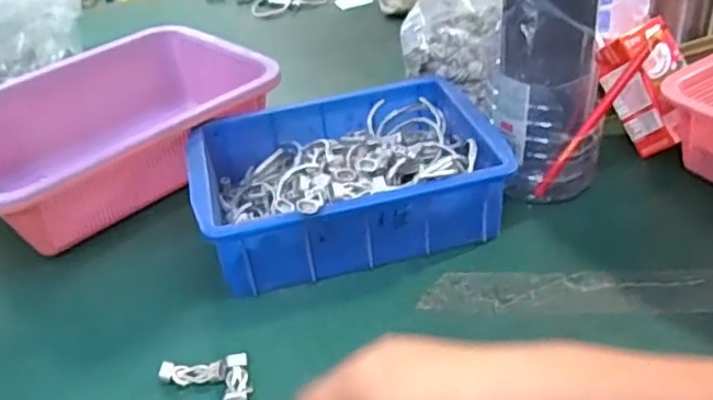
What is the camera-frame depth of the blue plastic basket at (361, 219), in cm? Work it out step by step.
Opposite edges: (194, 217), (511, 148)
Real size parallel to the image plane: about 27.7 cm
Apparent size = sqrt((511 - 194)^2 + (217 - 148)^2) = 324 px
Focal length: about 660 px
Depth = focal length * real size / apparent size = 660 * 27.7 / 324 = 56.4 cm
